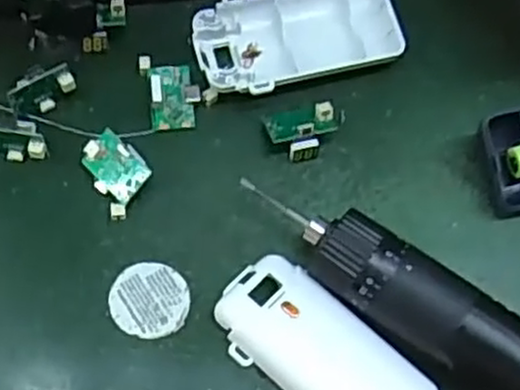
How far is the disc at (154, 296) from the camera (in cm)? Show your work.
Edges: (107, 300), (190, 300)
Physical span ~ 3.6 cm
Apparent span = 190 - 107 = 83 px
Focal length ~ 720 px
Depth = focal length * physical span / apparent span = 720 * 3.6 / 83 = 31.2 cm
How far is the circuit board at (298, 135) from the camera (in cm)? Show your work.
Edges: (266, 137), (343, 115)
Physical span ~ 3.7 cm
Apparent span = sqrt((343 - 266)**2 + (137 - 115)**2) = 80 px
Depth = focal length * physical span / apparent span = 720 * 3.7 / 80 = 33.3 cm
